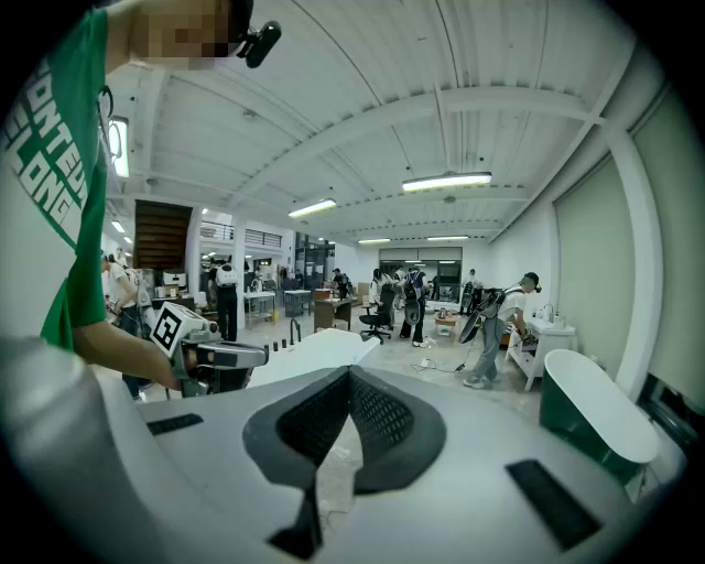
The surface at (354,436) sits one hundred five centimetres from the camera.
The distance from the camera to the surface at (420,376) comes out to one hundred ninety-one centimetres.
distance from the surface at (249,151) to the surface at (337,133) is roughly one hundred twenty-one centimetres
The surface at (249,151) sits one hundred sixty-one centimetres from the camera.
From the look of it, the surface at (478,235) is four hundred twelve centimetres from the camera.
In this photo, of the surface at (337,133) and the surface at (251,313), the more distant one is the surface at (251,313).
